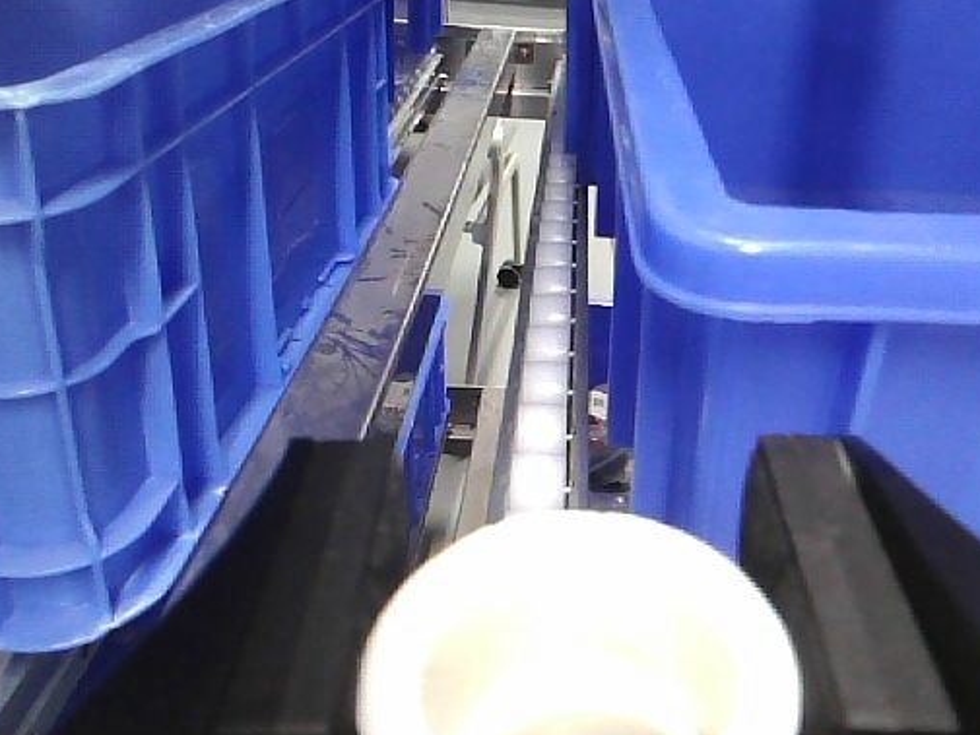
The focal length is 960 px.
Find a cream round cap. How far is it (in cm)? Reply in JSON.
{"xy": [585, 637], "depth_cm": 8.7}
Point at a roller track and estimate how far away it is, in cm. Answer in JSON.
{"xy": [552, 315], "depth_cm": 49.4}
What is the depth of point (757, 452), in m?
0.110
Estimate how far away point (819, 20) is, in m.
0.598
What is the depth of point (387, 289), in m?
0.473
